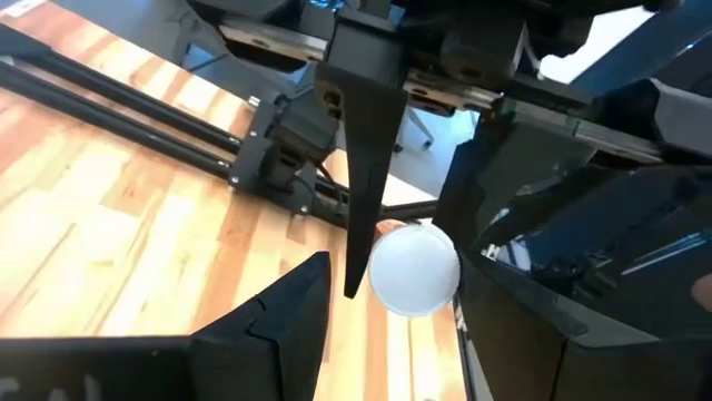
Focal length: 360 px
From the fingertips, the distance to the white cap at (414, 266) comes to 0.6 cm.
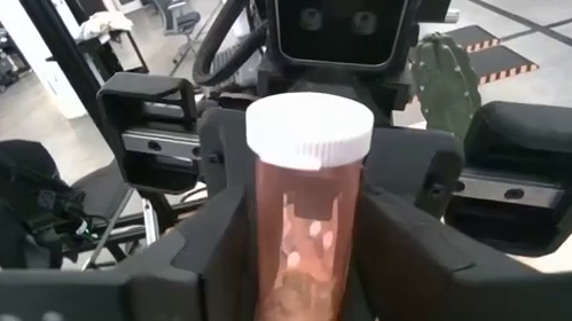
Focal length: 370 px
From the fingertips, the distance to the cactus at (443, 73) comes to 36.4 cm.
